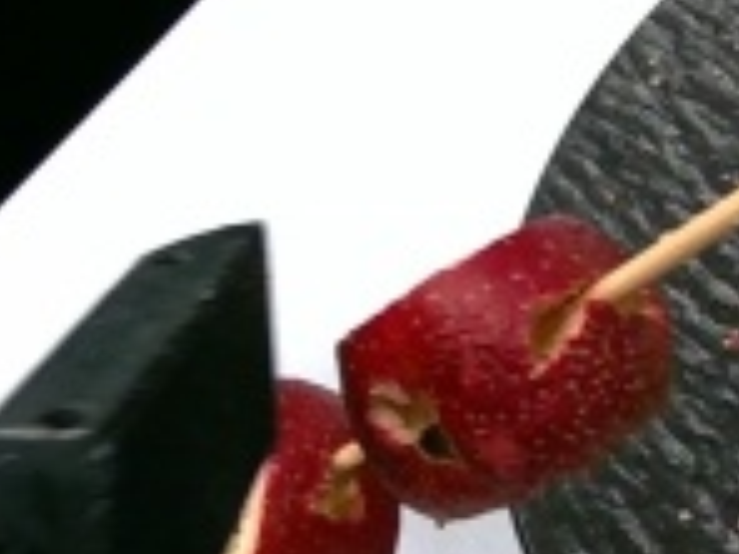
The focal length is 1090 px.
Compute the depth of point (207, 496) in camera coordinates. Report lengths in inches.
3.3 in
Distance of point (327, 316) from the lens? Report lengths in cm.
28.6 cm
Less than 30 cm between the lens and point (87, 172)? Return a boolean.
False
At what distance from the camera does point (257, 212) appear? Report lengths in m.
0.345 m
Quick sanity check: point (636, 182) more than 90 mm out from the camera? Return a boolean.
True
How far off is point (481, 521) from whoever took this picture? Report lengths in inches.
8.2 in
